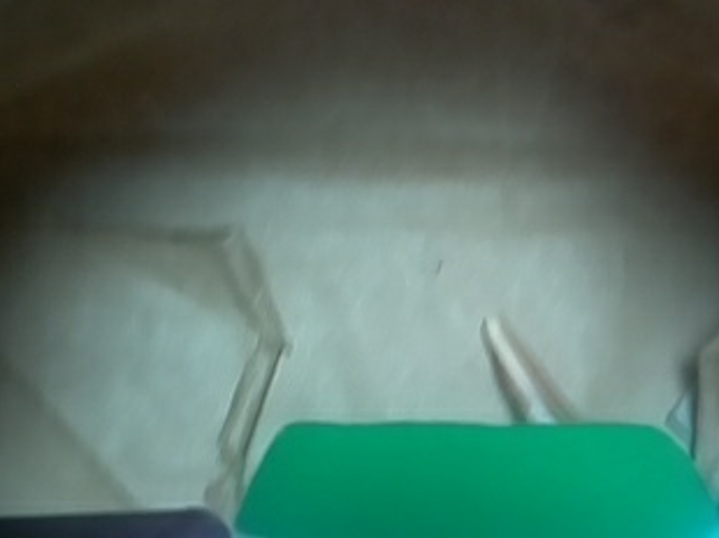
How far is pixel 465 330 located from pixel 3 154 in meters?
0.11

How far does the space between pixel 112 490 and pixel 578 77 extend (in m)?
0.14

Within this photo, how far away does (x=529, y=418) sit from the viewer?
172mm

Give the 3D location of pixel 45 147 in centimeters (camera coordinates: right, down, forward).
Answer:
(-7.0, -2.7, 17.5)

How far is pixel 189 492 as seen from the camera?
0.17 metres

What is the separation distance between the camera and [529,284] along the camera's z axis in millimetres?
179

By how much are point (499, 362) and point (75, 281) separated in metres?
0.10

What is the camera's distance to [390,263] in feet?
0.59

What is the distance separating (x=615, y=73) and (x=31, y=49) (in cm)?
12.2

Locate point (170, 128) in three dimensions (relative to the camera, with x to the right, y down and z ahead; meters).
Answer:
(-0.042, -0.031, 0.177)

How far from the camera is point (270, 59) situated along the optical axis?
17.0cm

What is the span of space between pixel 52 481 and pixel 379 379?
0.07 meters

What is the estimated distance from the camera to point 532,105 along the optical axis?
17.8 centimetres

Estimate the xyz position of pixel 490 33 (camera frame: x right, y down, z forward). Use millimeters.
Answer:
(29, -52, 168)

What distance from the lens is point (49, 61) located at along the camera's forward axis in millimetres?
154

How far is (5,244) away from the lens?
0.18 metres

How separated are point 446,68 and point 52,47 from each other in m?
0.08

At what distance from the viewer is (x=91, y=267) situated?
0.577ft
